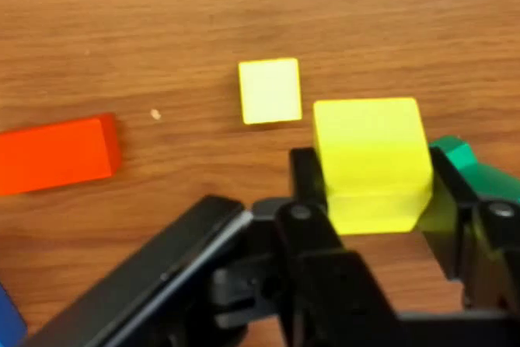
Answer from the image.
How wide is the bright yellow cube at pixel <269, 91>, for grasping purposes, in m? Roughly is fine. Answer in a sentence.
Side to side, the width of the bright yellow cube at pixel <269, 91> is about 0.03 m.

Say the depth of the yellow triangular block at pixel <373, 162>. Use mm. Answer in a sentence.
The camera is separated from the yellow triangular block at pixel <373, 162> by 155 mm.

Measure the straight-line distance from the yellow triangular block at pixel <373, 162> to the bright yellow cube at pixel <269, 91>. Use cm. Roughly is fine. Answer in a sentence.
Measured point to point, the yellow triangular block at pixel <373, 162> and the bright yellow cube at pixel <269, 91> are 13 cm apart.

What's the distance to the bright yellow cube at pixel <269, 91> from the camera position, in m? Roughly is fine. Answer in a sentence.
From the viewpoint of this photo, the bright yellow cube at pixel <269, 91> is 0.28 m away.

